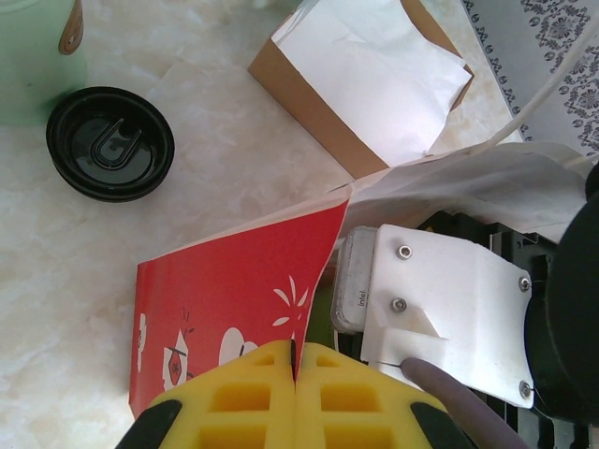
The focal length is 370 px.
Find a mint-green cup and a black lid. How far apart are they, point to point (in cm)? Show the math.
Mint-green cup: at (42, 65), depth ≈ 23.0 cm
Black lid: at (110, 142), depth ≈ 29.8 cm
Gap in the image plane ≈ 3.5 cm
Depth gap = 29.8 − 23.0 = 6.8 cm
Total distance = √(gap in the image plane² + depth gap²) = √(3.5² + 6.8²) = 7.6 cm
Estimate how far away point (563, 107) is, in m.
0.603
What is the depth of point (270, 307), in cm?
10.5
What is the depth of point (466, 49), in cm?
56.1
